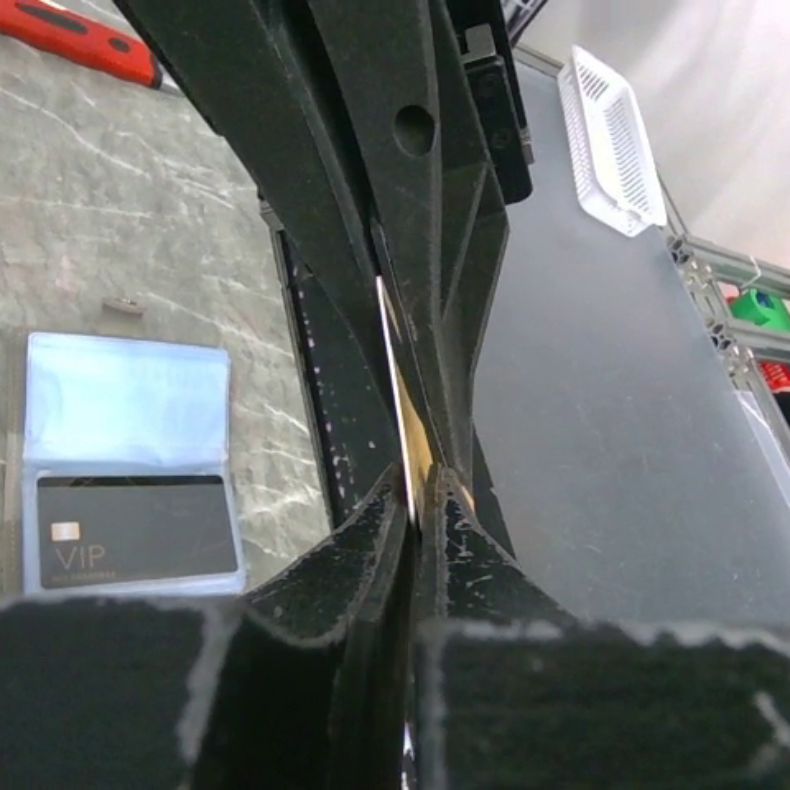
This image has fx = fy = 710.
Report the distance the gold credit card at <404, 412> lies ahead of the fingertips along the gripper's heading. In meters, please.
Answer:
About 0.015 m.
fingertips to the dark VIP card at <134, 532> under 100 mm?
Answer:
No.
